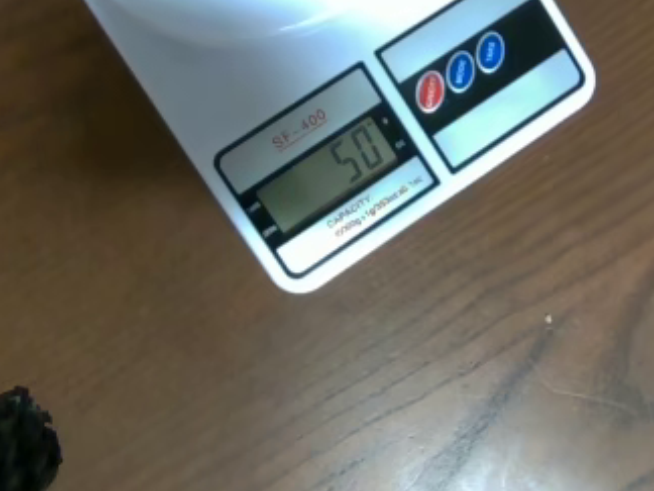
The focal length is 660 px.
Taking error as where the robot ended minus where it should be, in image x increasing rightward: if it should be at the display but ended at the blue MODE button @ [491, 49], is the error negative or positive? Positive
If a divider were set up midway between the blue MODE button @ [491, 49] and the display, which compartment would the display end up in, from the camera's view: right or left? Left
